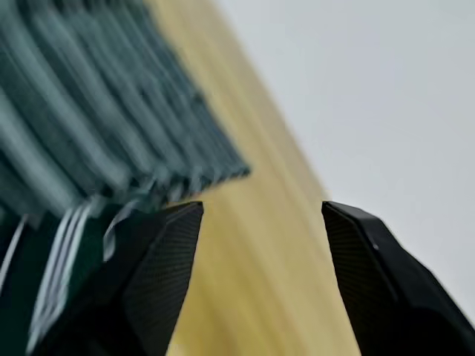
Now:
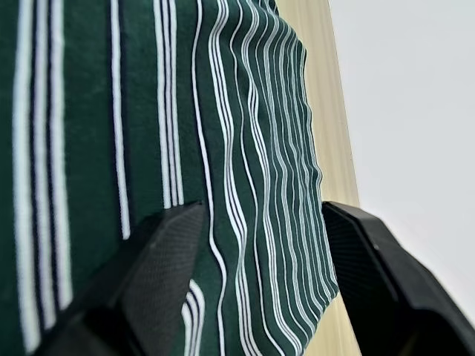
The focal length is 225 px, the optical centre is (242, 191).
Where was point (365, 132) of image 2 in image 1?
[255, 51]
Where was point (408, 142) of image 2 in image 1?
[287, 46]
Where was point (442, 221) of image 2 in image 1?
[330, 98]
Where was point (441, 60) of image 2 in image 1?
out of view
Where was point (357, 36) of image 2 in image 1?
out of view
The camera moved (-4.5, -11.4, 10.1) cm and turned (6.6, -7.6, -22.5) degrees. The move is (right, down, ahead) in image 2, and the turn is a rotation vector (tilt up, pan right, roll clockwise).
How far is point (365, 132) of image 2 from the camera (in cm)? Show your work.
Same point in image 1: (255, 51)
Lens distortion: small
Corrected for the turn = (255, 51) rotated by (-6.6, 7.6, 22.5) degrees = (330, 101)
Parallax in x = 330 − 365 = -35 px
Pixels from centre = 330 − 242 = 88 px
Depth = (focal length × move right − pixels from centre × move ahead) ÷ parallax = (225 × (-4.5) − 88 × 10.1) ÷ (-35) = (-1012.5 − 888.8) ÷ (-35) = -1901.3 ÷ (-35) = 54.3 cm
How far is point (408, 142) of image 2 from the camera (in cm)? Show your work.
Same point in image 1: (287, 46)
Lens distortion: small
Corrected for the turn = (287, 46) rotated by (-6.6, 7.6, 22.5) degrees = (362, 106)
Parallax in x = 362 − 408 = -46 px
Pixels from centre = 362 − 242 = 120 px
Depth = (focal length × move right − pixels from centre × move ahead) ÷ parallax = (225 × (-4.5) − 120 × 10.1) ÷ (-46) = (-1012.5 − 1212) ÷ (-46) = -2224.5 ÷ (-46) = 48.4 cm
